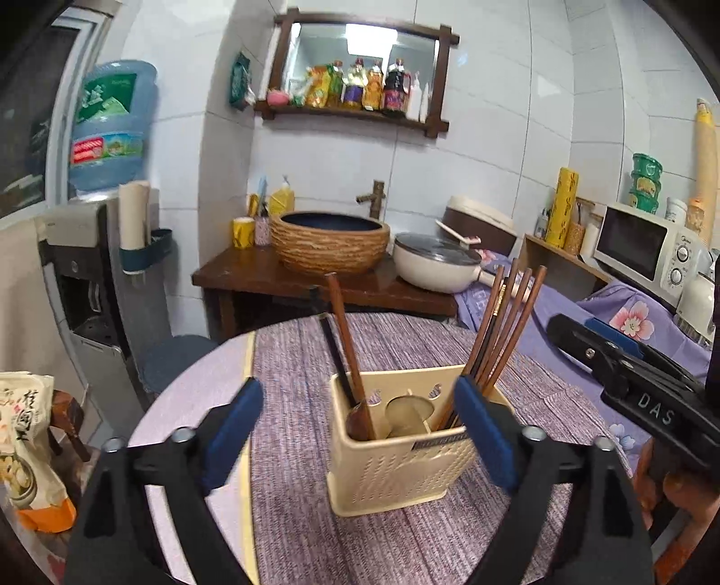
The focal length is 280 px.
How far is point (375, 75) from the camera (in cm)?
77.2
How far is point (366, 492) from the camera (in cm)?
20.2
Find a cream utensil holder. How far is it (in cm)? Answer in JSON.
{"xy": [383, 474], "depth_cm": 18.4}
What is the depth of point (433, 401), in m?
0.249
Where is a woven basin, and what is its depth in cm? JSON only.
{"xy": [316, 242], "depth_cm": 71.2}
